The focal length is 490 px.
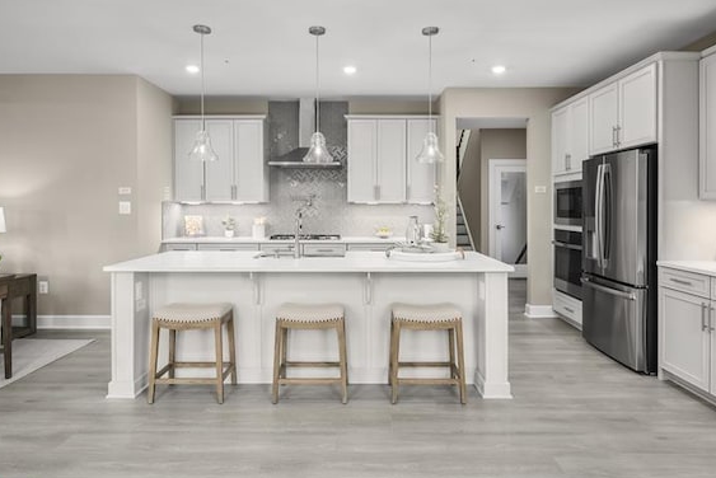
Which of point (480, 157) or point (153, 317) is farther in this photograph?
point (480, 157)

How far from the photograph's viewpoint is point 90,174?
5.12 m

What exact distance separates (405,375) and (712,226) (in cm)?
252

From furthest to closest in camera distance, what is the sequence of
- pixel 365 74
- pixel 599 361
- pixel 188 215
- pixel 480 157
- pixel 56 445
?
pixel 480 157 → pixel 188 215 → pixel 365 74 → pixel 599 361 → pixel 56 445

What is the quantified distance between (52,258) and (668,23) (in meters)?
6.03

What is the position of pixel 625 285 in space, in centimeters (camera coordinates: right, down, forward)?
(209, 36, 388)

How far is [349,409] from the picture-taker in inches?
120

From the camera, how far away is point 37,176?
5110mm

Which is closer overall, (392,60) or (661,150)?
(661,150)

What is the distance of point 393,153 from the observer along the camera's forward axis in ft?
19.8

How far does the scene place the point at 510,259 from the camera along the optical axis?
8.71m

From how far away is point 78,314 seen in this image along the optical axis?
16.9ft

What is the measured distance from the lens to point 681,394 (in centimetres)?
335

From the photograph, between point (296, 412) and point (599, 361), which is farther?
point (599, 361)

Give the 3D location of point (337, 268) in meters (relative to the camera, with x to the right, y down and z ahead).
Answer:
(-0.13, 0.19, 3.16)

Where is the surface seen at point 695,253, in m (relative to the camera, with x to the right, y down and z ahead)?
(2.49, 0.11, 3.66)

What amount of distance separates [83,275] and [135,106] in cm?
185

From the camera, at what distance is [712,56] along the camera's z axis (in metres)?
3.46

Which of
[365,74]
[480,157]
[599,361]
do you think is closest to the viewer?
[599,361]

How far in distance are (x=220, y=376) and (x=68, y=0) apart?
8.95 feet

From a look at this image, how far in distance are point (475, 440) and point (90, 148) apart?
15.4 ft

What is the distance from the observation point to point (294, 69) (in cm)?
489

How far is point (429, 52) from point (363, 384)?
292 cm
